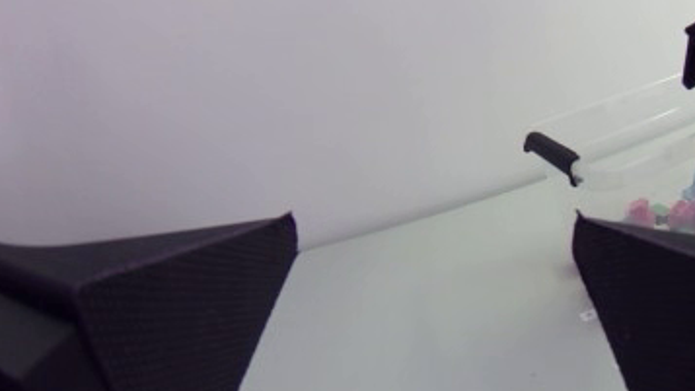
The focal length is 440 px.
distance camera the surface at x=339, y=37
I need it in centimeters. I'd say 66.9 centimeters.
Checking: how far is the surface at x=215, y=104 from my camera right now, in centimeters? Around 72.5 centimeters.
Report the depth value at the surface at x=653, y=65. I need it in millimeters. I'd estimate 642 millimeters.
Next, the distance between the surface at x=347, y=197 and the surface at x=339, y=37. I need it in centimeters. 27.1 centimeters or so.
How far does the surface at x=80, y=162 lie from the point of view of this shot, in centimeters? The depth is 79.0 centimeters.
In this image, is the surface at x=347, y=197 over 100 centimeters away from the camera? Nope.
